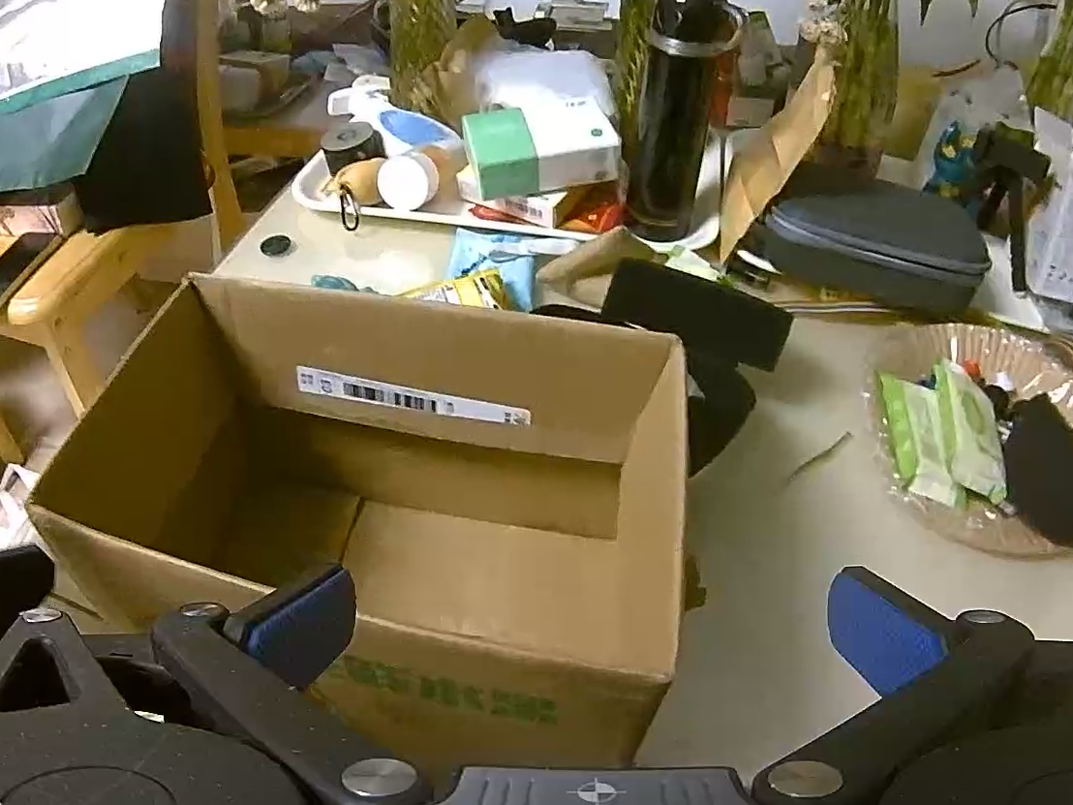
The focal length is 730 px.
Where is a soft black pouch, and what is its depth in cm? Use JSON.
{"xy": [1061, 475], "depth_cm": 44.2}
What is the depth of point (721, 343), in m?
0.496
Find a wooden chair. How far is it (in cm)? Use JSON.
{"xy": [33, 296], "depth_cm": 59.5}
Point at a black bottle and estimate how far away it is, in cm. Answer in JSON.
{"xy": [684, 110], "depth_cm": 58.6}
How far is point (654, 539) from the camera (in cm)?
28.0
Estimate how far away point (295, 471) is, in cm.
42.7
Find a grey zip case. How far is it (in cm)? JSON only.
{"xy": [877, 247], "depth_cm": 57.1}
